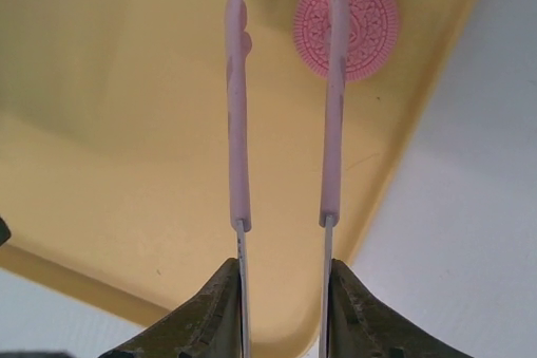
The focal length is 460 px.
### What forward advance puts the fingertips level with the pink round @ <362, 25>?
About 9.5cm

### What's the horizontal offset of the pink round @ <362, 25> from the tool tip in this view?
3.1cm right

